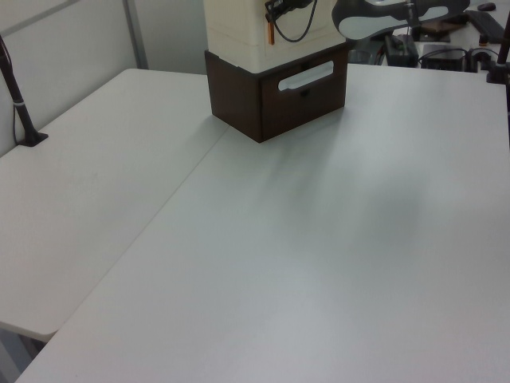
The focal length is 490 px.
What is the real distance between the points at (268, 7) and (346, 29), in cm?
23.6
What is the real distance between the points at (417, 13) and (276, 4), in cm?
34.7
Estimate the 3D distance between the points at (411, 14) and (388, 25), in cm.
5.0
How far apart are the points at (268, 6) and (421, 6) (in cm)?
37.0
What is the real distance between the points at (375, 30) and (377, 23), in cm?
2.0
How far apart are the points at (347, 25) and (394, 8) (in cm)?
9.6
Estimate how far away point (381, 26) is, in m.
0.96
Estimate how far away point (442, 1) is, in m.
0.88
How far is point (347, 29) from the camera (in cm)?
98.2
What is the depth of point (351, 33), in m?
0.99
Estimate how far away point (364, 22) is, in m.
0.96
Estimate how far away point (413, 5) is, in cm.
90.6
